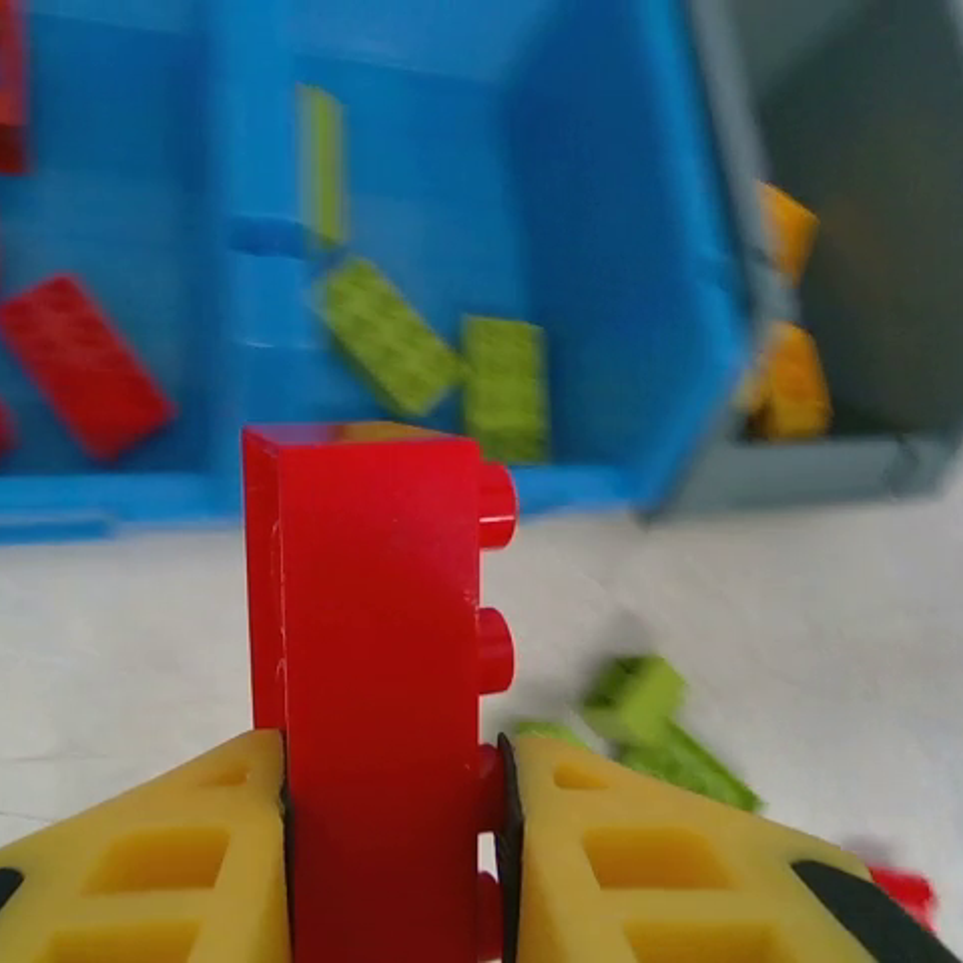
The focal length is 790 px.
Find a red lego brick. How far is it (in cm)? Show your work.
Pixel: (89, 372)
Opposite edges: (29, 291), (138, 442)
Size in the image = √((138 - 29)² + (442 - 291)²) = 186 px
Physical size ≈ 6.5 cm
Depth = focal length · physical size / size in the image = 790 · 6.5 / 186 = 27.6 cm
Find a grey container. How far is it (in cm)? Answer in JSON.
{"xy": [851, 105], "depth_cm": 37.5}
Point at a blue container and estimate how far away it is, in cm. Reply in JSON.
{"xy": [534, 181], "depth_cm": 35.8}
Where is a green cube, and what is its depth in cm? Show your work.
Pixel: (636, 693)
Opposite edges: (614, 740), (653, 657)
Size in the image = √((653 - 614)² + (740 - 657)²) = 92 px
Physical size ≈ 3.7 cm
Depth = focal length · physical size / size in the image = 790 · 3.7 / 92 = 31.8 cm
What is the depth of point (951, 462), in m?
0.347
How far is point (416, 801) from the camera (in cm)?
7.8
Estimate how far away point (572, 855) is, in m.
0.064
